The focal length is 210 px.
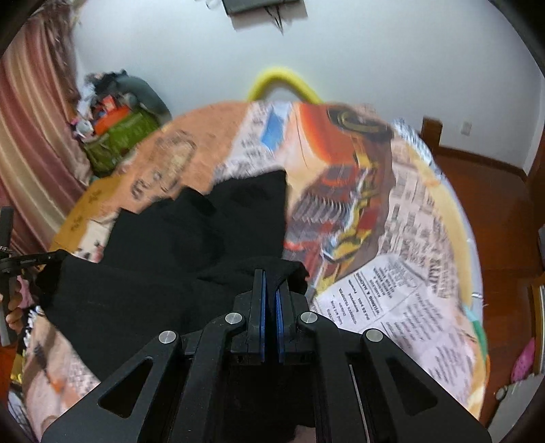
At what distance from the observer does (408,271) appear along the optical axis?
0.15 m

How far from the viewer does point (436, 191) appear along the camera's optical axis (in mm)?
248

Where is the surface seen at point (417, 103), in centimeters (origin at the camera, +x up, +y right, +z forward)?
(72.2, 88.5, 83.7)

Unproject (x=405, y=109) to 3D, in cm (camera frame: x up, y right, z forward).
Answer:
(69.2, 82.7, 90.3)

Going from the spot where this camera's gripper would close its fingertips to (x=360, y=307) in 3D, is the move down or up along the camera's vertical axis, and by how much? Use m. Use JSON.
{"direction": "down", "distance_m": 0.026}

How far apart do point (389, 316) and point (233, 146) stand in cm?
41.2

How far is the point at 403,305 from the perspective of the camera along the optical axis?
5.08 inches

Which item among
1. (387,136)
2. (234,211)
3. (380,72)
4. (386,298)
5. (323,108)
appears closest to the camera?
(386,298)

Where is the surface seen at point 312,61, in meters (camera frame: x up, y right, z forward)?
(0.898, 0.252, 0.864)

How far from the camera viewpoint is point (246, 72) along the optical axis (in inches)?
39.46

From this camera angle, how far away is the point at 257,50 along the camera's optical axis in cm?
87.3

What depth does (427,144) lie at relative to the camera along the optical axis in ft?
1.58

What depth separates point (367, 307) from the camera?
0.14m

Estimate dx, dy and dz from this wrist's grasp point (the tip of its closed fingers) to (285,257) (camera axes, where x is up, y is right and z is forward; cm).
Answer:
(0.8, 1.6, 5.9)

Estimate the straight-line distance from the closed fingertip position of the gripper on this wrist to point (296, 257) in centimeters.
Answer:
6.2

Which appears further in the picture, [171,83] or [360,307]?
[171,83]

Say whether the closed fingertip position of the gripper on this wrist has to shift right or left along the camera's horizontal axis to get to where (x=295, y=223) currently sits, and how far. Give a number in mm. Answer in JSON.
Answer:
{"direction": "right", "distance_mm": 28}

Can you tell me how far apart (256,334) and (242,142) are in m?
0.42

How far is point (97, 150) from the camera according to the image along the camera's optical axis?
3.730 ft

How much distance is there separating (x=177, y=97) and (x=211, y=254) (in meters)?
1.51

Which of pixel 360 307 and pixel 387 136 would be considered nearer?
pixel 360 307

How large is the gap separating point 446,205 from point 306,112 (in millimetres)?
354

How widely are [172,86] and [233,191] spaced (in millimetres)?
1444

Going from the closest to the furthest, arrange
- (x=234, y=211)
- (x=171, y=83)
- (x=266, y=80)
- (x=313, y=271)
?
(x=313, y=271) < (x=234, y=211) < (x=266, y=80) < (x=171, y=83)

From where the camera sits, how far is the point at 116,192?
0.50 m

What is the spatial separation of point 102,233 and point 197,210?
385mm
